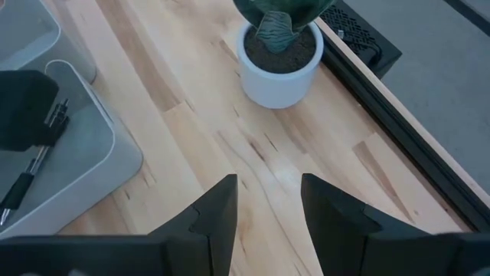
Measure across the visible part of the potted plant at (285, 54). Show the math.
Physical span ≈ 9.1 cm
Edges: (237, 54), (321, 54)
Apparent span = 321 − 237 = 84 px
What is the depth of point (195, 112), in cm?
33.4
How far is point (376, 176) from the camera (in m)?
0.297
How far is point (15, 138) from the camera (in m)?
0.197
